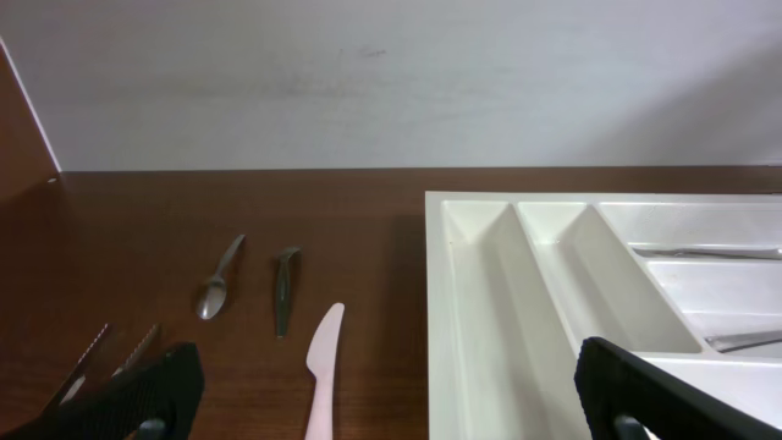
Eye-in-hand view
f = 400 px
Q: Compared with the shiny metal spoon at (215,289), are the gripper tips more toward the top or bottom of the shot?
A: Bottom
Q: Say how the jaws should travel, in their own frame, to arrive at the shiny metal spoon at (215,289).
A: 16.2 cm to the left; 14.4 cm down; 22.8 cm forward
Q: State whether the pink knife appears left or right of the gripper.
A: Left
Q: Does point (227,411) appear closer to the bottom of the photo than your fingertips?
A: Yes
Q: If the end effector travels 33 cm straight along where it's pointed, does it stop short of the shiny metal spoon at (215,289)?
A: No
